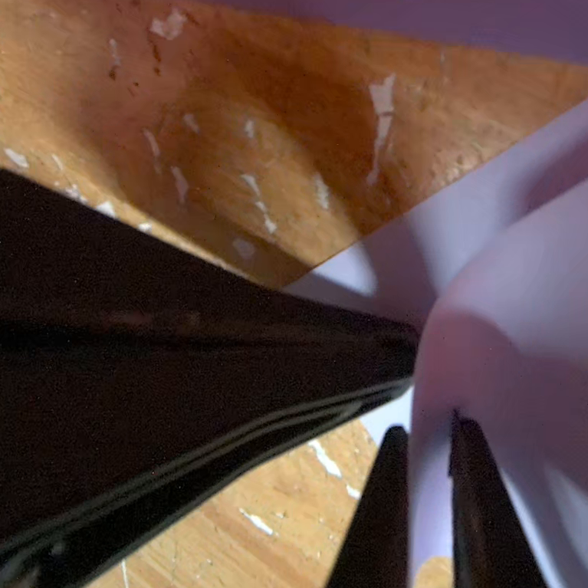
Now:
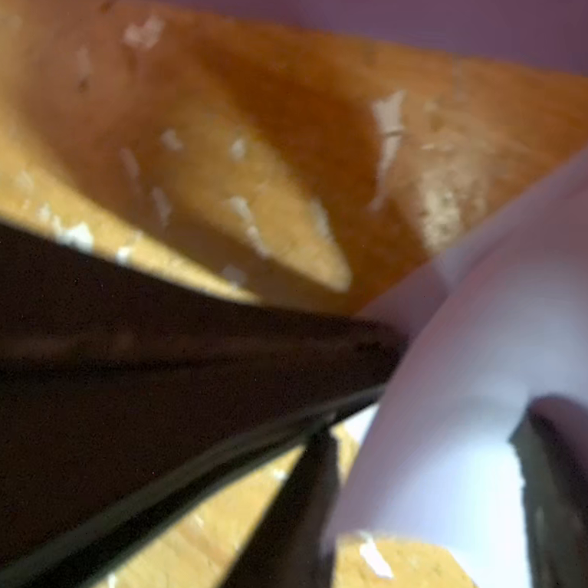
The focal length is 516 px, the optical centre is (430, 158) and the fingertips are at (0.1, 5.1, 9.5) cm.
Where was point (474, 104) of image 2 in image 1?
[456, 86]
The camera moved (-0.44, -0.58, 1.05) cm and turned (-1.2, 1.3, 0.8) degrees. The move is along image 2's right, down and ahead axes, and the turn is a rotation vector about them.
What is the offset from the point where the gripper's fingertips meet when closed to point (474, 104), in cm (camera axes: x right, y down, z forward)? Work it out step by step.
In image 1: (456, 86)
Lens distortion: small
With the camera's turn undone = (456, 86) rotated by (1.2, -1.3, -0.8) degrees = (443, 75)
Parallax in x = 443 - 474 = -31 px
Pixels from centre = 443 - 430 = 13 px
Depth = (focal length * move right - pixels from centre * move ahead) / parallax = (516 * (-0.44) - 13 * 1.05) / (-31) = (-227.04 - 13.65) / (-31) = -240.69 / (-31) = 7.8 cm
Right of the camera = (x - centre x) * depth / focal length = (474 - 430) * 7.8 / 516 = 0.7 cm
Down from the camera = (y - centre y) * depth / focal length = (104 - 158) * 7.8 / 516 = -0.8 cm
From the fingertips = (right, down, depth) - fingertips = (0.7, -0.8, 7.8) - (0.1, 5.1, 9.5) = (0.6, -5.9, -1.7) cm
Between the fingers? no
